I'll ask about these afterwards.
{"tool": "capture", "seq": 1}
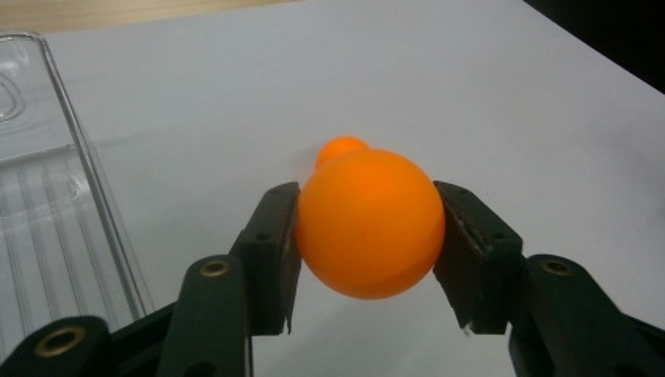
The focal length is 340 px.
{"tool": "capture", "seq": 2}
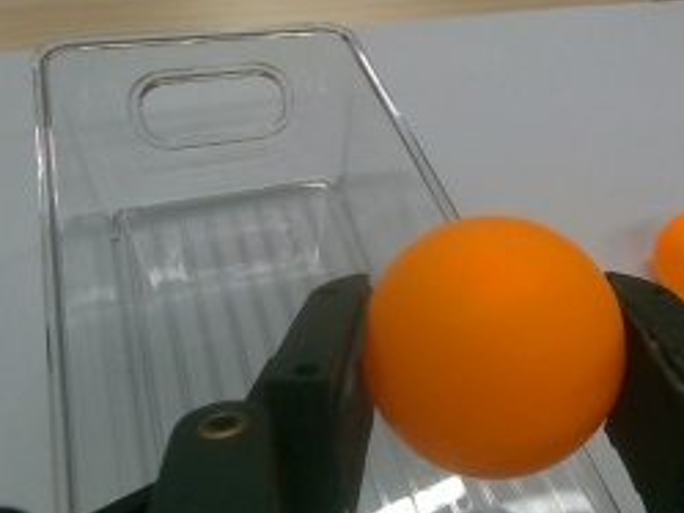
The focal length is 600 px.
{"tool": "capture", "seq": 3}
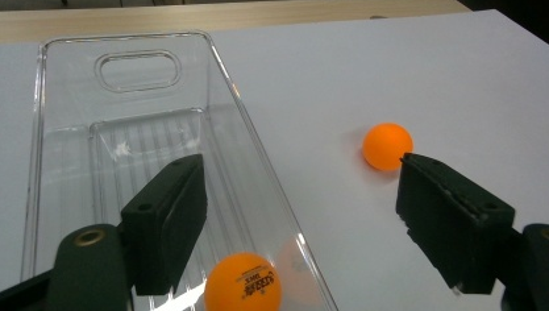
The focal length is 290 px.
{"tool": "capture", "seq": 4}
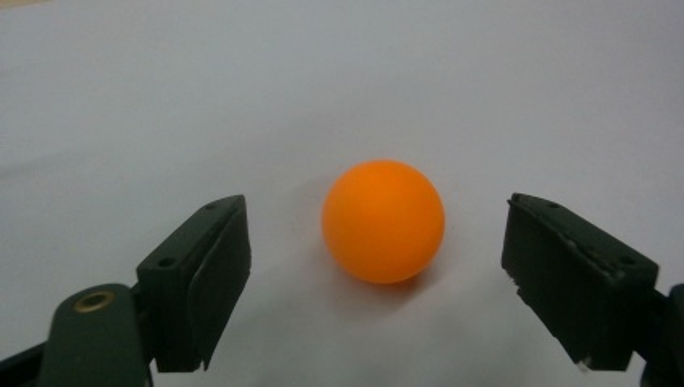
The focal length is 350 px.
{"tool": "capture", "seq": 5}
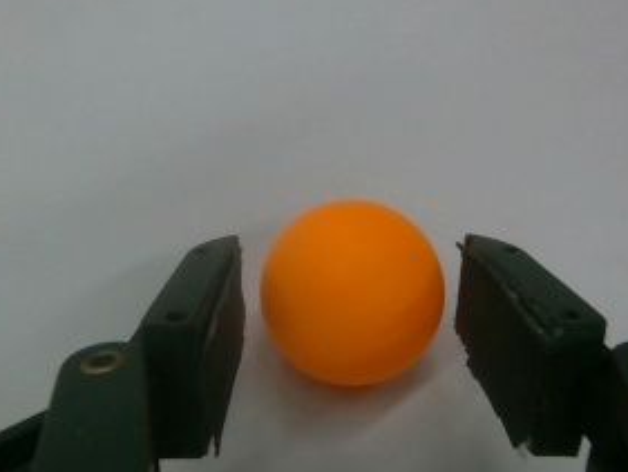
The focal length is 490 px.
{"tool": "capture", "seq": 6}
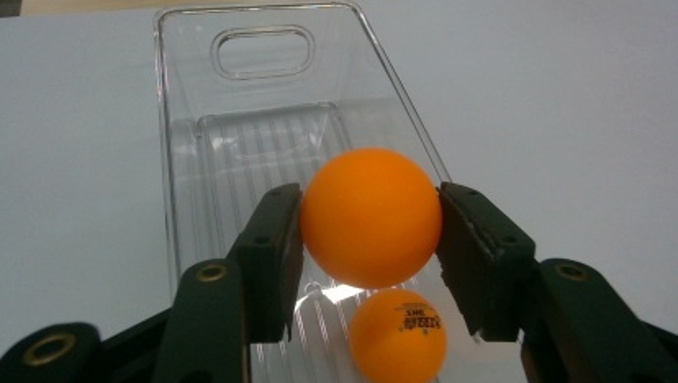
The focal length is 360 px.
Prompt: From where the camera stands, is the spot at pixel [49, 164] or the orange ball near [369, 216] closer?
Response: orange ball near [369, 216]

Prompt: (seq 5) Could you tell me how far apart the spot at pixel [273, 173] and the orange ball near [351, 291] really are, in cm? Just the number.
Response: 6.4

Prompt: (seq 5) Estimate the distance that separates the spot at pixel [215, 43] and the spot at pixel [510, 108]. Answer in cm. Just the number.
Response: 10.6

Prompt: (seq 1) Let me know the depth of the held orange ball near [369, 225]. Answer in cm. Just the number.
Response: 6.9

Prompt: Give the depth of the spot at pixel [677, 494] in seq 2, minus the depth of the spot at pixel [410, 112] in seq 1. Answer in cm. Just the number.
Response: -23.7

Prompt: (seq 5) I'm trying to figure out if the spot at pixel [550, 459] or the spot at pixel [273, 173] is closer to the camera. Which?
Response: spot at pixel [550, 459]

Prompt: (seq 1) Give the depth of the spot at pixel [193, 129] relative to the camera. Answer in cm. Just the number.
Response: 23.3

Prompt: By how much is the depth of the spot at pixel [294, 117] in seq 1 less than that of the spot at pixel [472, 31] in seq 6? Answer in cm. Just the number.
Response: 4.1

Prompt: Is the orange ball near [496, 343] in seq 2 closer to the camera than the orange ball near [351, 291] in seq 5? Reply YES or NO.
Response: YES

